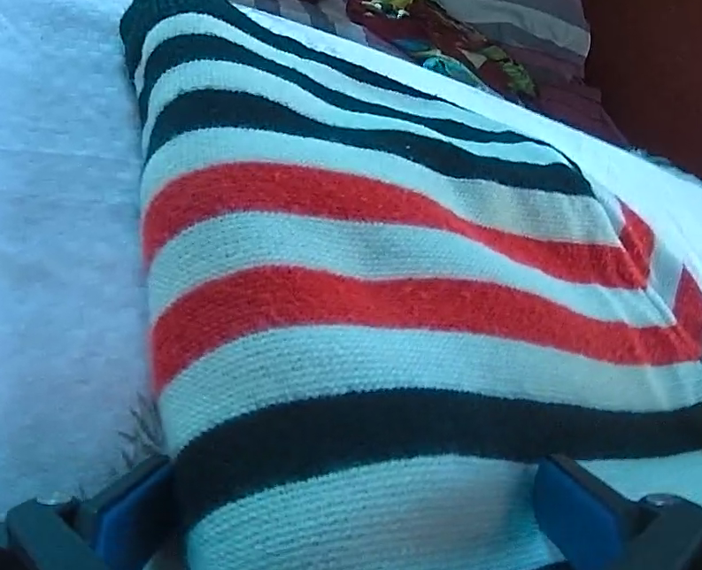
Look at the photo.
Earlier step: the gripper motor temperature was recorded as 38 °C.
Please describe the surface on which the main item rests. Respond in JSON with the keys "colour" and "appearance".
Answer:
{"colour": "white", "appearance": "smooth and pale, like a cloth or sheet"}
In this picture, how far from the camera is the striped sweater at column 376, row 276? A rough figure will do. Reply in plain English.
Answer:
The striped sweater at column 376, row 276 sits about 15 cm away.
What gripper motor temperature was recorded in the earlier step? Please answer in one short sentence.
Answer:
The recorded gripper motor temperature was 38 °C.
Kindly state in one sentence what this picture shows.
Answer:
A knitted item with stripes of off-white, red and black lies on a pale surface in front of a gripper, with patterned fabrics in the background.
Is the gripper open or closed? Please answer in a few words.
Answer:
The gripper is open.
